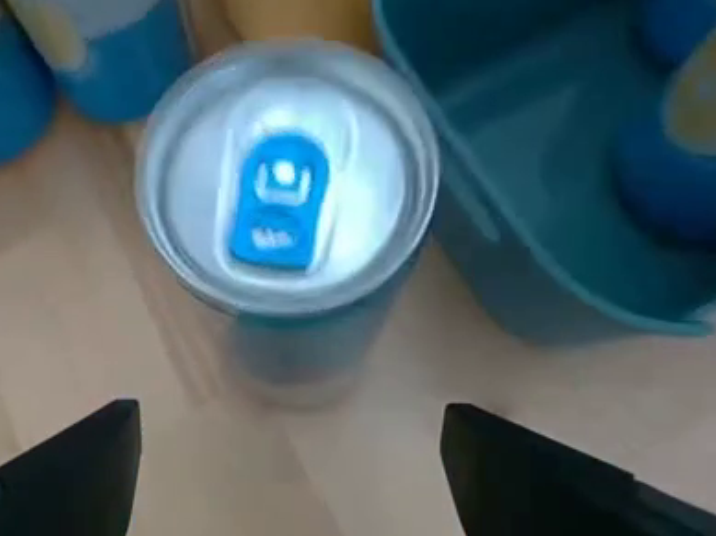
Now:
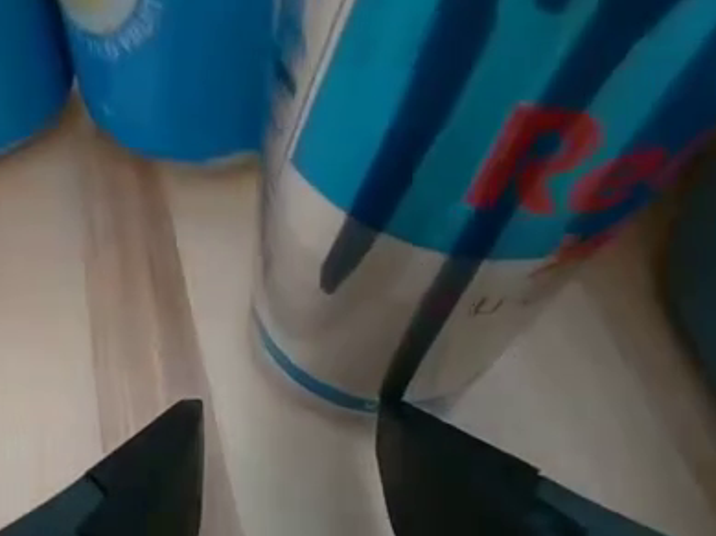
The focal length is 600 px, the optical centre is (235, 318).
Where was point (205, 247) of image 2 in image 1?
hidden
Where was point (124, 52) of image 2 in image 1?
[86, 77]
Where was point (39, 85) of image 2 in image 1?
[41, 100]
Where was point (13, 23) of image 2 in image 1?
[20, 75]
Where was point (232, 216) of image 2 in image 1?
hidden
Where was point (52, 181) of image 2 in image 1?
[63, 153]
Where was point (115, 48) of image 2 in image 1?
[81, 76]
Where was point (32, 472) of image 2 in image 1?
[107, 309]
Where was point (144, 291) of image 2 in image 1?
[135, 204]
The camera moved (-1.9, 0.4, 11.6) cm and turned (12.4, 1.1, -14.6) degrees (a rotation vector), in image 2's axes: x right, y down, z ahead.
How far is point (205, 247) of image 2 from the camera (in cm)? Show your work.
Same point in image 1: hidden, so can't triangulate
Depth by eye ≈ 14.7 cm
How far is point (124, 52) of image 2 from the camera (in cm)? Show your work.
Same point in image 1: (86, 77)
Lens distortion: small
With the camera's turn undone = (86, 77) rotated by (-12.4, -1.1, 14.6) degrees = (130, 187)
Disparity in y = 187 − 52 = 135 px
Pixels from centre = 187 − 318 = -131 px
Depth = (focal length × move down − pixels from centre × move ahead) / disparity = (600 × 0.4 − (-131) × 11.6) / 135 = (240 − (-1519.6)) / 135 = 1759.6 / 135 = 13.0 cm
